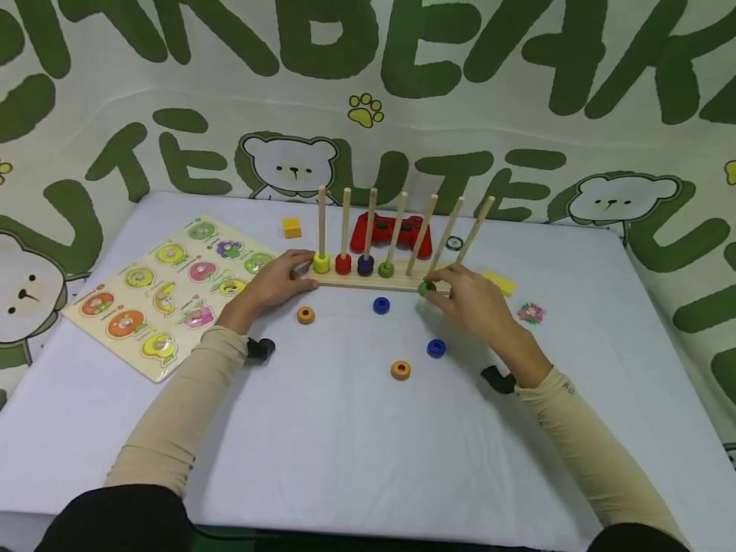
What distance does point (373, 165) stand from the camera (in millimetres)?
652

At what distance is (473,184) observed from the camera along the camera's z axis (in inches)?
26.89

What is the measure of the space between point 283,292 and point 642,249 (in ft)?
2.306

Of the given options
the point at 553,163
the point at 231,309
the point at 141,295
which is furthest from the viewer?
the point at 553,163

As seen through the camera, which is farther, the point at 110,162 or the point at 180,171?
the point at 180,171

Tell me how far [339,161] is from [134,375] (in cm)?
50.4

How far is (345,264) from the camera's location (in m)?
0.608

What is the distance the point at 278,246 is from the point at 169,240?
7.82 inches

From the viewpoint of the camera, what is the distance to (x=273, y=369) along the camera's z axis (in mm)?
525

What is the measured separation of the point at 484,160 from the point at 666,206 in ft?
1.177

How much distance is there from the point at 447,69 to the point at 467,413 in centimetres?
54.3

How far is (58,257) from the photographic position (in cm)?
55.4

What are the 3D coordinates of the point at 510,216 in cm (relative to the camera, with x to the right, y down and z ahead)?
(30.0, -14.0, 75.6)

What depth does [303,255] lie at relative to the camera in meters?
0.613

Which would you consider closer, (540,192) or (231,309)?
(231,309)

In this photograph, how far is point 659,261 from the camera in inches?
26.80

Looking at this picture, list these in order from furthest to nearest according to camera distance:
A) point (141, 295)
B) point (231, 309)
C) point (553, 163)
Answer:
point (553, 163)
point (141, 295)
point (231, 309)

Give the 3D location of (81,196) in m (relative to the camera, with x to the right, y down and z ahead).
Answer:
(-0.469, -0.145, 0.572)

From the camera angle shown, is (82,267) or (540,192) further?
(540,192)

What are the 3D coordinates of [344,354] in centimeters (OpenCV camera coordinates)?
(-3.6, 13.5, 54.7)

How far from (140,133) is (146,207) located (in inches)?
6.14

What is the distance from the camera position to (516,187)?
2.266 ft

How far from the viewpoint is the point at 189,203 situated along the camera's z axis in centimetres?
71.2
